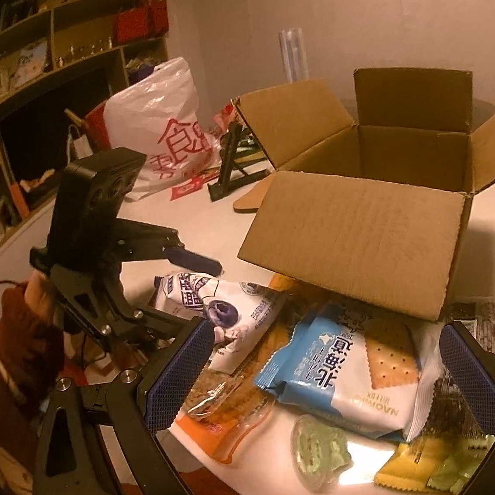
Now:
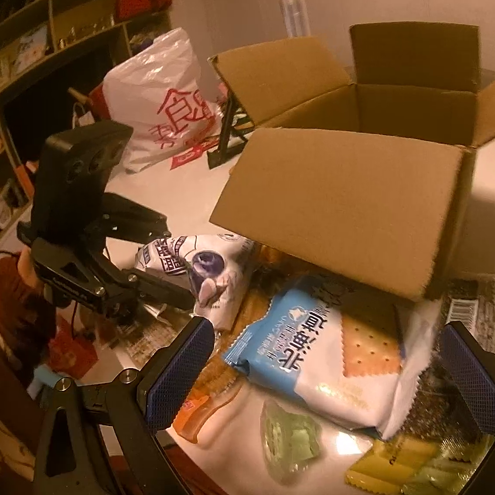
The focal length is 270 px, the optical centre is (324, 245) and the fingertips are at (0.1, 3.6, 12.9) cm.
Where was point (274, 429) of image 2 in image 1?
[312, 442]
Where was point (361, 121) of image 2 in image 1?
[363, 160]
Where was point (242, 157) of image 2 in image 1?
[261, 196]
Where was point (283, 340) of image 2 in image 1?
[317, 362]
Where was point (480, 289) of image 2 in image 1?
[477, 310]
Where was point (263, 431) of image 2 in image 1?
[295, 447]
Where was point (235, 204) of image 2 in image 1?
[263, 241]
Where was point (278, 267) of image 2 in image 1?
[294, 300]
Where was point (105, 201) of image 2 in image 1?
[116, 227]
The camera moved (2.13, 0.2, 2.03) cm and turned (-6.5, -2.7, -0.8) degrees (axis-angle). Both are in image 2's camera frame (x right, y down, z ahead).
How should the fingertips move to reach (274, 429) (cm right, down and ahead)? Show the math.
Match in image 1: (312, 442)
Lens distortion: too large to triangulate
Estimated depth ≈ 11.0 cm
Right of the camera ≈ -2.5 cm
Down from the camera ≈ 9.2 cm
Offset = (right, down, depth) - fingertips = (-2.5, 9.2, 11.0) - (0.1, 3.6, 12.9) = (-2.6, 5.6, -1.9) cm
Between the fingers? no
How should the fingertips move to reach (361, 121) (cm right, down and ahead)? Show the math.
Match in image 1: (363, 160)
Lens distortion: too large to triangulate
Estimated depth ≈ 28.0 cm
Right of the camera ≈ 4.2 cm
Down from the camera ≈ -14.1 cm
Offset = (right, down, depth) - fingertips = (4.2, -14.1, 28.0) - (0.1, 3.6, 12.9) = (4.1, -17.7, 15.1) cm
Between the fingers? no
